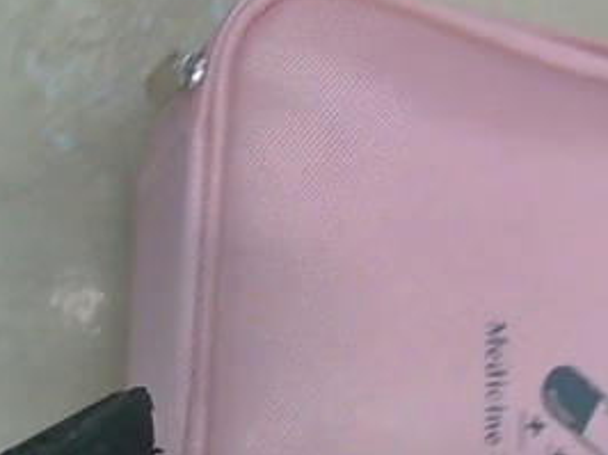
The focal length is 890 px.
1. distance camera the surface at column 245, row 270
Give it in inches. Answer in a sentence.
From the viewpoint of this photo, the surface at column 245, row 270 is 9.5 inches away.
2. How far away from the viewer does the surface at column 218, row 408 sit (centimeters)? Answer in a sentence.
From the lens, the surface at column 218, row 408 is about 23.3 centimeters away.
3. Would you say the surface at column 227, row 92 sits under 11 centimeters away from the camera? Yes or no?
no
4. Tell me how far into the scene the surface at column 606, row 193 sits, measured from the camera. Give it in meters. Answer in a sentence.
Relative to the camera, the surface at column 606, row 193 sits at a depth of 0.278 meters.
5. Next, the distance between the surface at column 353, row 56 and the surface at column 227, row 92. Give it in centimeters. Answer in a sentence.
From the surface at column 353, row 56 to the surface at column 227, row 92 it is 3.9 centimeters.
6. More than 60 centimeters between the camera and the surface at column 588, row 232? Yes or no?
no
